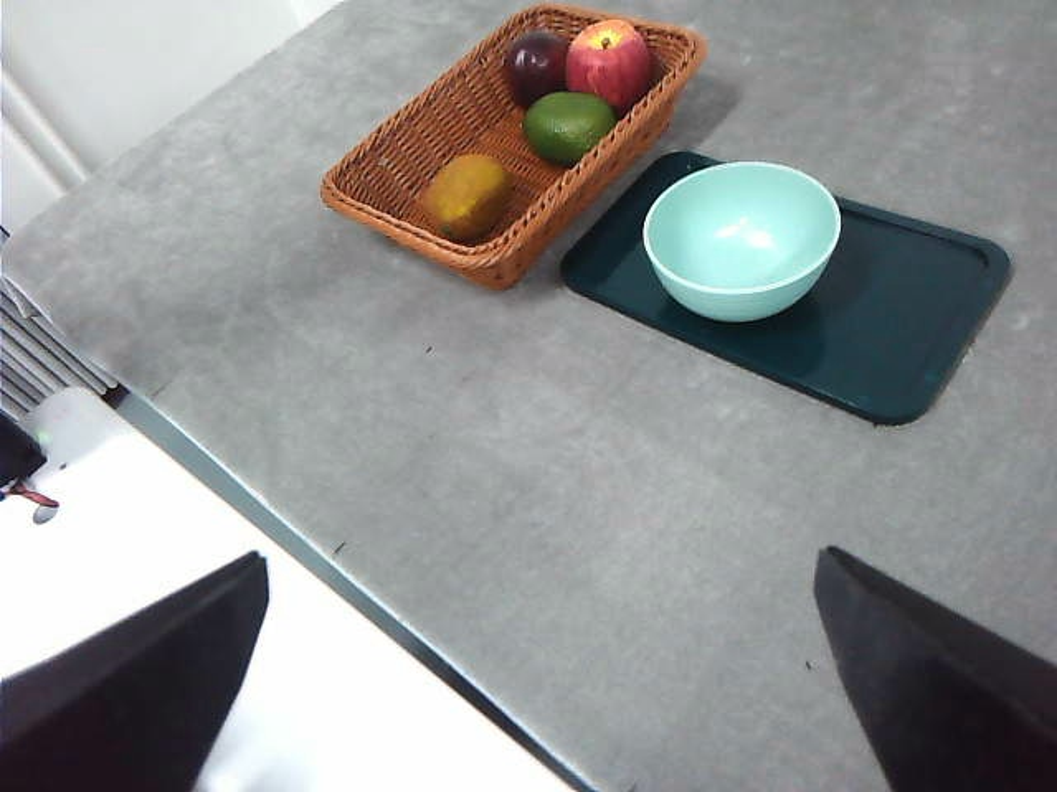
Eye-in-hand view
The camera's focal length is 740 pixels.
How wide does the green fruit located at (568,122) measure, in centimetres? About 6.2 cm across.
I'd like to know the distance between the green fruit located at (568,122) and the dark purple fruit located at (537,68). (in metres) They're about 0.077 m apart.
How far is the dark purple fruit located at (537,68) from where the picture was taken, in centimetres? Depth: 61.1 cm.
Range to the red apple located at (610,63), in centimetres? I'd say 57.9 cm.
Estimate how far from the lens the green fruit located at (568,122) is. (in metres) Roughly 0.568 m from the viewpoint.
